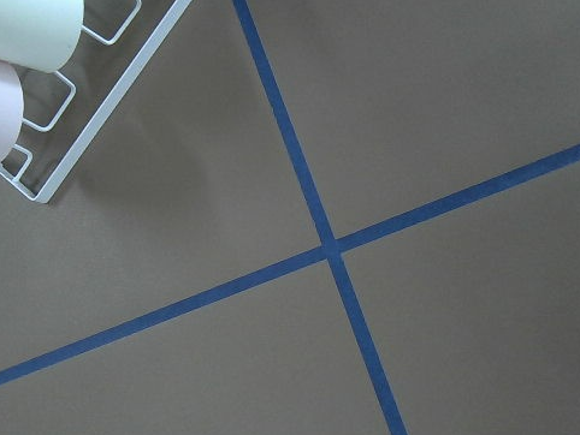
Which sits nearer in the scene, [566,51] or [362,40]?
[566,51]

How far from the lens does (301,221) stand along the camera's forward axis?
391 mm

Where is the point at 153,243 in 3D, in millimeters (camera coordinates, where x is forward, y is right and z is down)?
(417, -102, 19)

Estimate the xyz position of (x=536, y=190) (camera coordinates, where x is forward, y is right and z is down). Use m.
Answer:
(0.356, 0.155, -0.017)

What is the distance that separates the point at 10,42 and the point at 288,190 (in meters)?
0.199

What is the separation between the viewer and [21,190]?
0.439m

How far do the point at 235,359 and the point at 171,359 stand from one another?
0.049 m

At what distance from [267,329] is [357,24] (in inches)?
8.87

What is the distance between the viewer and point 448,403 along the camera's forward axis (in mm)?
349

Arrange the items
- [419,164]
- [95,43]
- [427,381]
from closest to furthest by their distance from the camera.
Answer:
[427,381] < [419,164] < [95,43]

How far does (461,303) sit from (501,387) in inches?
2.19

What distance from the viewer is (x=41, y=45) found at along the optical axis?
0.352 m

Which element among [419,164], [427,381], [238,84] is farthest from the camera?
[238,84]

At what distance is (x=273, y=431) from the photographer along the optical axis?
374mm

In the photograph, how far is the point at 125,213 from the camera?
0.427 meters

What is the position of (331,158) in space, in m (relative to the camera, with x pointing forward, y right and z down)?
(0.393, 0.029, -0.042)

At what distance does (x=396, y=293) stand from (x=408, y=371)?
50 mm

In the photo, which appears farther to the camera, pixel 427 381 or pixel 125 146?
pixel 125 146

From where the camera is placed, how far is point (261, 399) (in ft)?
1.244

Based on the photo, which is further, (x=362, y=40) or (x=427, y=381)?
(x=362, y=40)

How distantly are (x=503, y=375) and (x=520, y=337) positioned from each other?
26 mm

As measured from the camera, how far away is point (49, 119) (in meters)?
0.454

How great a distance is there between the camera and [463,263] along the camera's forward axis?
36.0 centimetres
